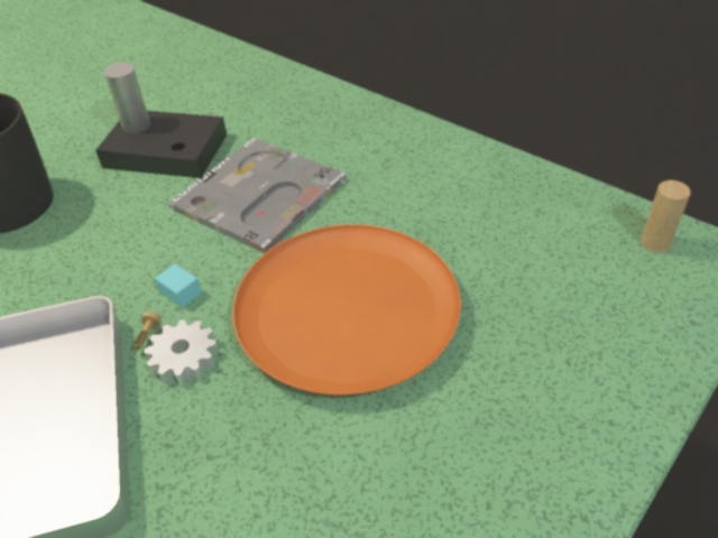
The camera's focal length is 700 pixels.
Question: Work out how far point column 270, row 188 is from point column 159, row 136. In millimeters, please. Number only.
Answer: 128

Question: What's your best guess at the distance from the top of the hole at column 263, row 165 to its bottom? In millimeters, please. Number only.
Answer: 3

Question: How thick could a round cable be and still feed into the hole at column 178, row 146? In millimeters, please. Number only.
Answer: 13

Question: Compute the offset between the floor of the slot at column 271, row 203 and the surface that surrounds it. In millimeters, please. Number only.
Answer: 5

